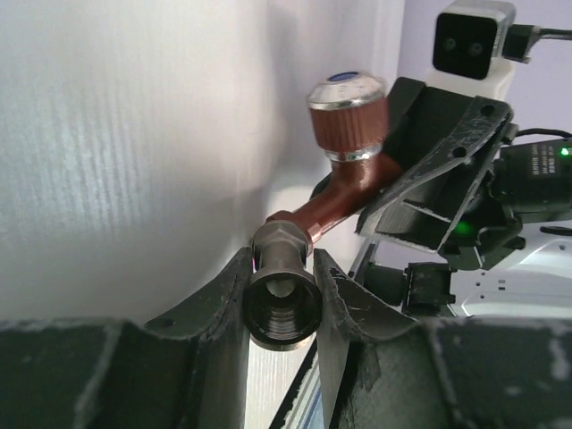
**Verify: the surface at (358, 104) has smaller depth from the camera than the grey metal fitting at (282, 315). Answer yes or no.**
No.

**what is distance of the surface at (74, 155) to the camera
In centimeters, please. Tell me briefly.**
The depth at the surface at (74, 155) is 8.0 centimetres.

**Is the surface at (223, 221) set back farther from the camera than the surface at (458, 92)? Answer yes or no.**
No.

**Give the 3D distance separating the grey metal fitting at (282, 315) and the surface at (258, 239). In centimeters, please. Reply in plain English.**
Straight-line distance, the grey metal fitting at (282, 315) to the surface at (258, 239): 3.4 centimetres.

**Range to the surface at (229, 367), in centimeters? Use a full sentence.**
The distance between the lens and the surface at (229, 367) is 7.9 centimetres.

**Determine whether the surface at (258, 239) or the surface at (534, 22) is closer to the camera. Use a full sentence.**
Looking at the surface at (258, 239) and the surface at (534, 22), what sits nearer the lens is the surface at (258, 239).

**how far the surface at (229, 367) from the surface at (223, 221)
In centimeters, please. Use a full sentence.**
The surface at (223, 221) lies at a distance from the surface at (229, 367) of about 7.6 centimetres.

